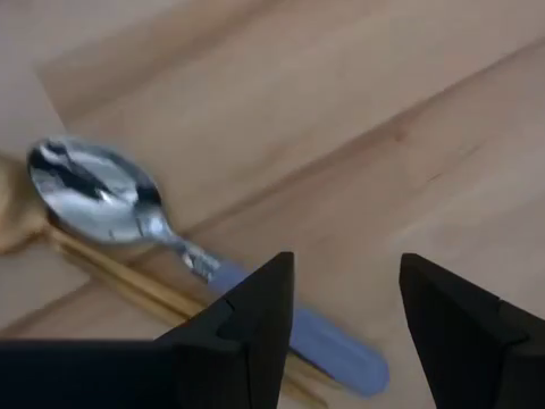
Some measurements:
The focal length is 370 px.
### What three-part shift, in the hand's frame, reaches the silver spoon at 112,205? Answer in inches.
3.6 in left, 0.3 in up, 1.5 in forward.

